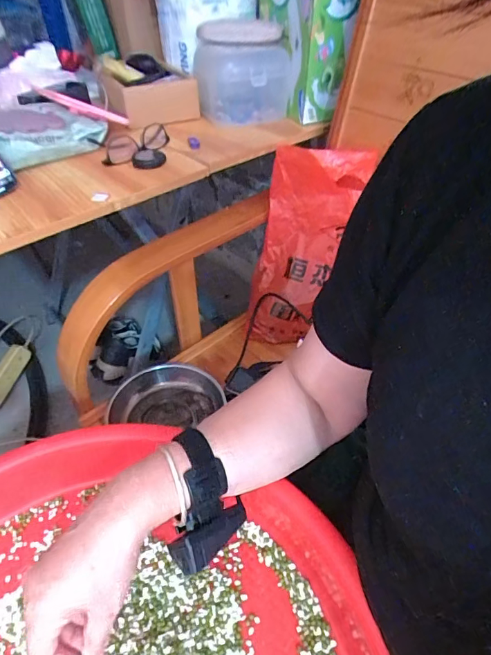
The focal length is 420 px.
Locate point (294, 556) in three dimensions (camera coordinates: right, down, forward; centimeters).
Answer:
(4.8, 22.3, 40.8)

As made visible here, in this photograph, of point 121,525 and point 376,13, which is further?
point 376,13

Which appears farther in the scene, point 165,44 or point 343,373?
point 165,44

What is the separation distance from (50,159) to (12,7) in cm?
134.4

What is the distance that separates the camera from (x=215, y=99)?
784 mm

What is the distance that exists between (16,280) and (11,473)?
1.15 m

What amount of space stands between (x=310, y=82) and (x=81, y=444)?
2.280 feet

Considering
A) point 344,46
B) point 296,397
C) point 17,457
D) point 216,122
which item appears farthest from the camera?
point 216,122

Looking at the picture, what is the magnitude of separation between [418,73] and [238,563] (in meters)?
0.70

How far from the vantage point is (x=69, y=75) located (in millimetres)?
882

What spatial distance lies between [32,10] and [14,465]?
2046 mm

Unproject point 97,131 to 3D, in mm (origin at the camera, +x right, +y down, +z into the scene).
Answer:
(-246, -323, 693)

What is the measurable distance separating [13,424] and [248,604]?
3.159 feet

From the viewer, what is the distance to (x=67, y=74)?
0.89 metres

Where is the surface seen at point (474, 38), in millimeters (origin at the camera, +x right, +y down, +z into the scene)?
(323, -406, 589)

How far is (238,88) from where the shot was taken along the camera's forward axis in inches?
29.72

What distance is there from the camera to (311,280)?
75.7 centimetres

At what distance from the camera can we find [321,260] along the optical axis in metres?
0.75

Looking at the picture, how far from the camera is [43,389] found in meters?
1.20

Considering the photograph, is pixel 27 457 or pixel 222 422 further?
pixel 27 457

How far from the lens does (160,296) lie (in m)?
0.99

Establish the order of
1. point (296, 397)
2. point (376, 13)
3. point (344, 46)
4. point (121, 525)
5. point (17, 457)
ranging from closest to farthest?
point (121, 525)
point (296, 397)
point (17, 457)
point (376, 13)
point (344, 46)

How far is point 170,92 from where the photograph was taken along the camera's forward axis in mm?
769
